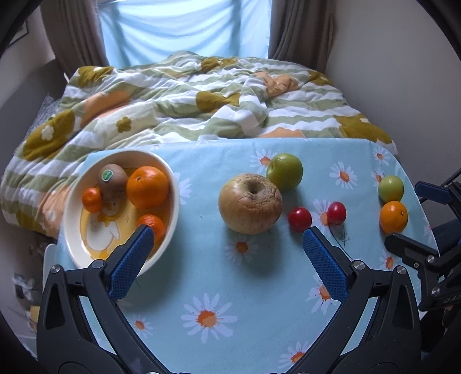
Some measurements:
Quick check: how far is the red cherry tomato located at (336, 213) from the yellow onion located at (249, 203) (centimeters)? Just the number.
13.3

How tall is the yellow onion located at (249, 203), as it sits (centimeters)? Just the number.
6.3

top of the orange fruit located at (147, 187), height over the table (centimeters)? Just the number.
5.4

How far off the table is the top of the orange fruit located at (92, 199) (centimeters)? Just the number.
4.3

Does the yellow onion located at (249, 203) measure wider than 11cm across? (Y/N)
N

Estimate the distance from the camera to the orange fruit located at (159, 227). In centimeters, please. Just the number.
18.7

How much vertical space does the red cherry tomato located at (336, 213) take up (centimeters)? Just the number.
2.4

